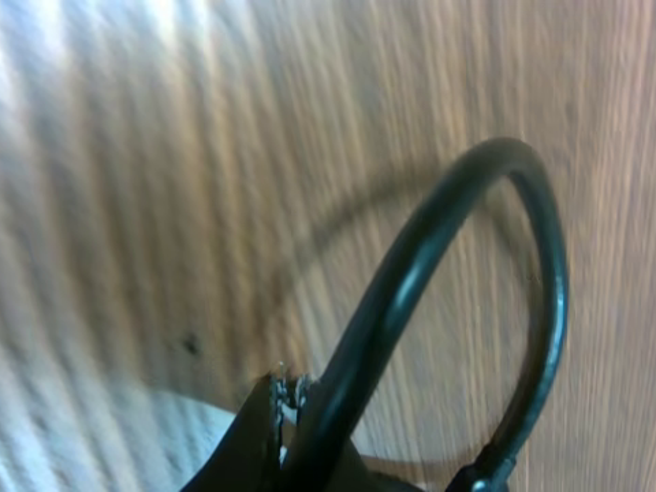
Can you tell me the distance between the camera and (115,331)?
0.081m

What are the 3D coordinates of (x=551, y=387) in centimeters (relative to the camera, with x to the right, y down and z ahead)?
(6.6, 4.2, 13.7)

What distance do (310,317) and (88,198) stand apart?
1.97 inches

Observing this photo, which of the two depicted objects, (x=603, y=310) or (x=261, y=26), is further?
(x=603, y=310)

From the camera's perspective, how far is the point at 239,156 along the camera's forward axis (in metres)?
0.079

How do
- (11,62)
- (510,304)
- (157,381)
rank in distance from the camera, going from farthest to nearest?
(510,304) > (157,381) > (11,62)

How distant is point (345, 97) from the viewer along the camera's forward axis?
8.3 cm

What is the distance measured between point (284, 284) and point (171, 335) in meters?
0.025

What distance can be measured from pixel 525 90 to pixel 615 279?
0.218ft

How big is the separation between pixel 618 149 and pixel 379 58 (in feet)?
0.230

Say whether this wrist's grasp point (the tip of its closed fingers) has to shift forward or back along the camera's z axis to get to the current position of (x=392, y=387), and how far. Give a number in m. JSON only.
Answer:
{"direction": "forward", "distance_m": 0.018}

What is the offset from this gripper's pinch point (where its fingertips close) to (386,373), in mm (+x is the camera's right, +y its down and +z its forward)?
(23, -3, 15)

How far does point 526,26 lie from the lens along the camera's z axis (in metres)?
0.092

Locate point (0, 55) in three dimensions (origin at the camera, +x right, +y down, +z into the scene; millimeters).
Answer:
(-48, -28, 60)

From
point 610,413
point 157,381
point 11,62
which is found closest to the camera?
point 11,62

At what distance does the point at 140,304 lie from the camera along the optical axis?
8.1 centimetres

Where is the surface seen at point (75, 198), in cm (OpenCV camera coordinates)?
(-4.2, -0.8, 7.1)

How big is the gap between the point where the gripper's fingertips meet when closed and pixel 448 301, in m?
0.045

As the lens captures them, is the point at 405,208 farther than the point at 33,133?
Yes

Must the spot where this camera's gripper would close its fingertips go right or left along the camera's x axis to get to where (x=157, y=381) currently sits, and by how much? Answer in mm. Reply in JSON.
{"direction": "left", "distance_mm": 26}

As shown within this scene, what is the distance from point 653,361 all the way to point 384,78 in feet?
0.449

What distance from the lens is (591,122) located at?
0.352 ft

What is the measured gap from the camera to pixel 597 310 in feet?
0.435

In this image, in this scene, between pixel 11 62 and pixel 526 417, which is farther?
pixel 526 417

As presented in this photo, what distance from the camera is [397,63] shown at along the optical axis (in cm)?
8.4

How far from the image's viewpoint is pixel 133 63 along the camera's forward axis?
2.66 inches

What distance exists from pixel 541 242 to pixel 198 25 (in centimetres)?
9.1
